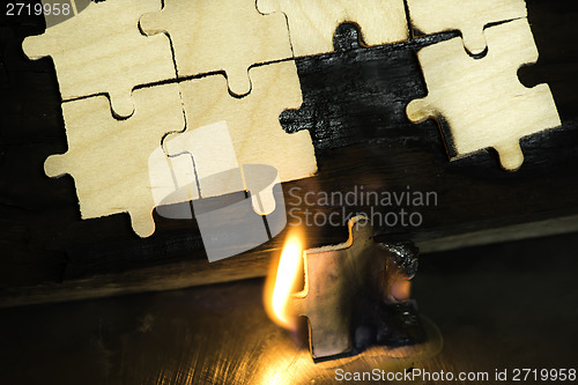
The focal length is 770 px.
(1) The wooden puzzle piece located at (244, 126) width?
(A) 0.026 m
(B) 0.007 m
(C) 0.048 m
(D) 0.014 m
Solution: C
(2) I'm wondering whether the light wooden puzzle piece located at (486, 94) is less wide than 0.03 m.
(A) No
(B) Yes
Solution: A
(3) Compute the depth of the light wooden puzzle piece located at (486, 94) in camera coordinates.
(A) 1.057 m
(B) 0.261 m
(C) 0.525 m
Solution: B
